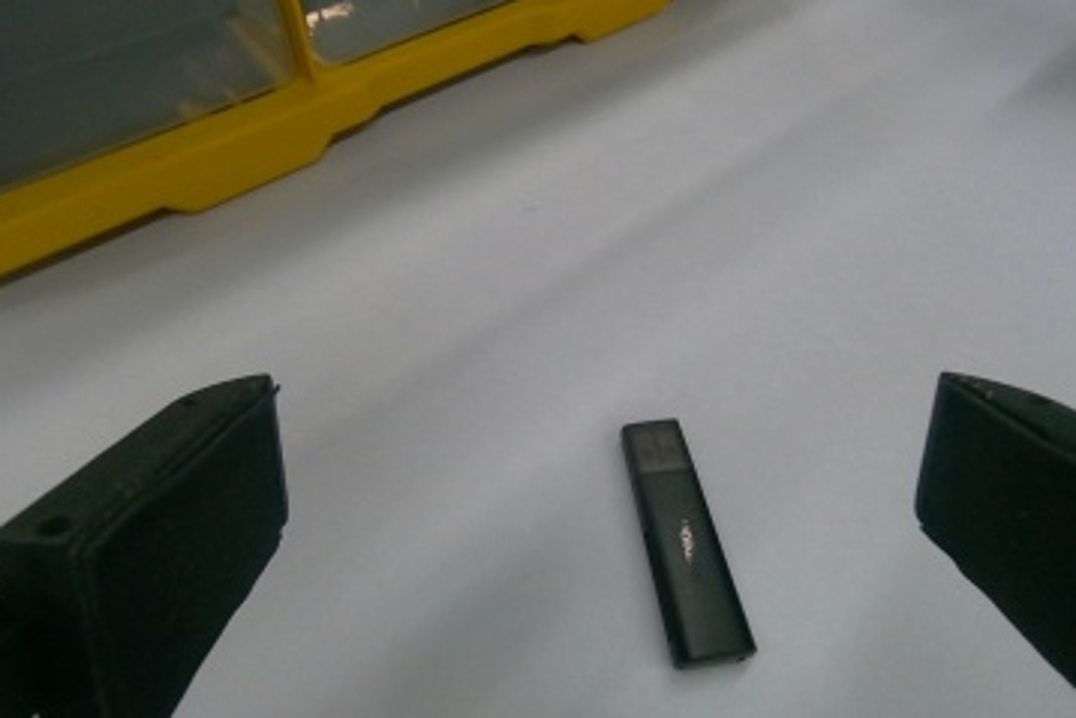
Prompt: How long do you think the black USB stick near (707, 629) is? Report lengths in m. No need to be exact.
Response: 0.06 m

